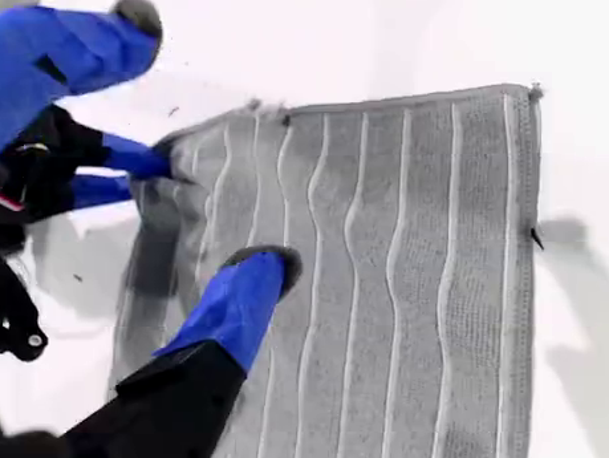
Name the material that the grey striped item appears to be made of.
Woven fabric
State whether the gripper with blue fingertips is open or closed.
Open
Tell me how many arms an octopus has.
An octopus has eight arms.
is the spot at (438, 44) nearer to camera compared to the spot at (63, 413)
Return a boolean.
True
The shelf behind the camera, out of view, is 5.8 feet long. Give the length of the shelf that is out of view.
5.8 feet
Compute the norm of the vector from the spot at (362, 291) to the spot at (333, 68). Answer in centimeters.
10.8 cm
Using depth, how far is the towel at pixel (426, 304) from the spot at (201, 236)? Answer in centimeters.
15.1 cm
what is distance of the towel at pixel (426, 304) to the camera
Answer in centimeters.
25.4 cm
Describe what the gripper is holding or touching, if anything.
The blue-tipped fingers appear to be touching a grey striped cloth.
